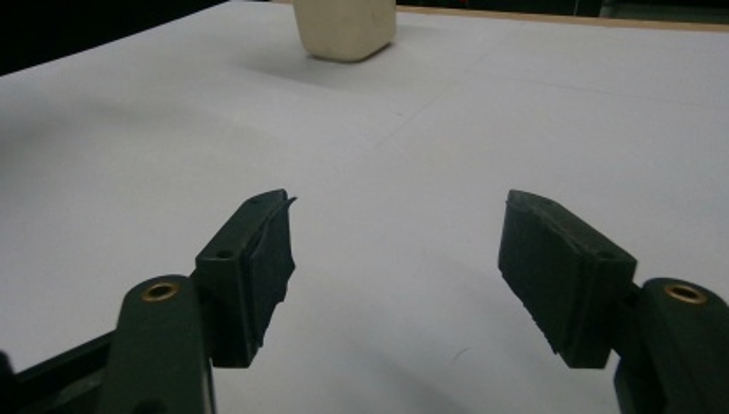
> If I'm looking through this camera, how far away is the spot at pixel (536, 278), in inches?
It's about 3.5 in away.
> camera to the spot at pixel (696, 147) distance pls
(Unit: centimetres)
Estimated at 20.9 cm.
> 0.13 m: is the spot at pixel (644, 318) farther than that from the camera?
no
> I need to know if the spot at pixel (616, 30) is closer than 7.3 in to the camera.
no
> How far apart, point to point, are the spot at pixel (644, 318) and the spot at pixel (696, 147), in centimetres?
About 20.6 cm, straight-line.
